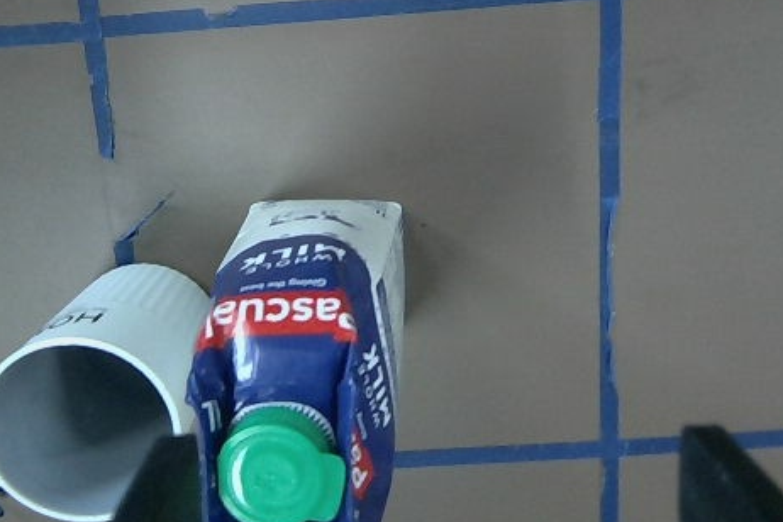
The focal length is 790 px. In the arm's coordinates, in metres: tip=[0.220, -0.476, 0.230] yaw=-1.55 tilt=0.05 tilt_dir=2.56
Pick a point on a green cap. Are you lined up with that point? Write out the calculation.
Green cap: at (280, 480)
Where the gripper would land: (414, 208)
Gap right in the picture ≈ -0.039 m
Gap up in the picture ≈ -0.031 m
Picture right, in the arm's axes = (cos(yaw), sin(yaw)) = (cos(-1.55), sin(-1.55)) = (0.021, -1.000)
Picture up, in the arm's axes = (-sin(yaw), cos(yaw)) = (1.000, 0.021)
Move = gap right × picture right + gap up × picture up = -0.039 × (0.021, -1.000) + (-0.031) × (1.000, 0.021) = (-0.032, 0.038) m
Target = tip + move = (0.220, -0.476) + (-0.032, 0.038) = (0.188, -0.438) m
Length of the move = √((-0.032)² + 0.038²) = 0.050 m
Lined up (within 0.02 m)? 0.050 ≥ 0.02, so no
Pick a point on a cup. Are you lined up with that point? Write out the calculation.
Cup: at (73, 409)
Where the gripper would land: (414, 208)
Gap right in the picture ≈ -0.164 m
Gap up in the picture ≈ -0.089 m
Picture right, in the arm's axes = (cos(yaw), sin(yaw)) = (cos(-1.55), sin(-1.55)) = (0.021, -1.000)
Picture up, in the arm's axes = (-sin(yaw), cos(yaw)) = (1.000, 0.021)
Move = gap right × picture right + gap up × picture up = -0.164 × (0.021, -1.000) + (-0.089) × (1.000, 0.021) = (-0.092, 0.162) m
Target = tip + move = (0.220, -0.476) + (-0.092, 0.162) = (0.128, -0.314) m
Length of the move = √((-0.092)² + 0.162²) = 0.186 m
Lined up (within 0.02 m)? 0.186 ≥ 0.02, so no
